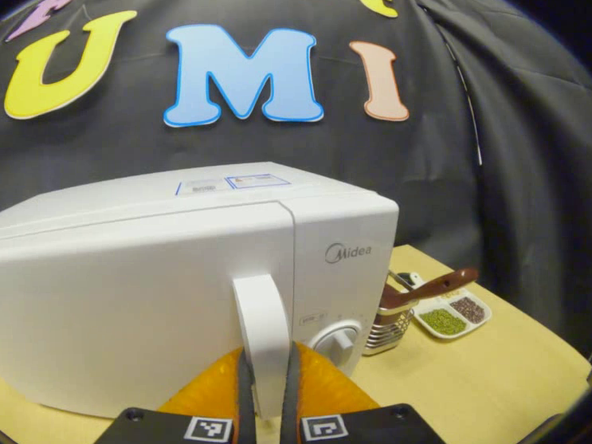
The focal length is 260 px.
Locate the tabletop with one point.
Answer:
(475, 374)

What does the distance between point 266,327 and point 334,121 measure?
601mm

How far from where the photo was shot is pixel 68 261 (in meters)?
0.090

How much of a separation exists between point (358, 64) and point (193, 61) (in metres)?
0.445

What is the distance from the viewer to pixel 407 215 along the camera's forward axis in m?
0.697

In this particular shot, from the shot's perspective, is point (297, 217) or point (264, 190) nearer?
point (297, 217)

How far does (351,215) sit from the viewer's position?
0.140 meters

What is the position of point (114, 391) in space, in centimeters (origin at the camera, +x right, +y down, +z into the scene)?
(-13.9, 15.2, 11.7)

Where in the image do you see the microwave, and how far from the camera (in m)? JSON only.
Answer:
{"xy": [141, 294], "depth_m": 0.110}

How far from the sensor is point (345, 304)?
162mm

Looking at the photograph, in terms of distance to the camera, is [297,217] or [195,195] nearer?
[297,217]

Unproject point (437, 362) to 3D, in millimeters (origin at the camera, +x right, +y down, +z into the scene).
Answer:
(214, 222, 273)

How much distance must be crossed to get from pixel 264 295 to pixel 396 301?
0.705ft

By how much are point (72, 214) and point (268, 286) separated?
0.140 m

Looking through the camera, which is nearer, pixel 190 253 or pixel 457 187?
pixel 190 253

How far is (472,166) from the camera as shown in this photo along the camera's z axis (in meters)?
0.735

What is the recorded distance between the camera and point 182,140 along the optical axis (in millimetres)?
463

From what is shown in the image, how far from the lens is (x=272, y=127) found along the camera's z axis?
0.537 meters

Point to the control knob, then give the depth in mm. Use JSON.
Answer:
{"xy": [338, 339], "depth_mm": 162}

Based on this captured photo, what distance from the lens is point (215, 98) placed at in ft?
1.542
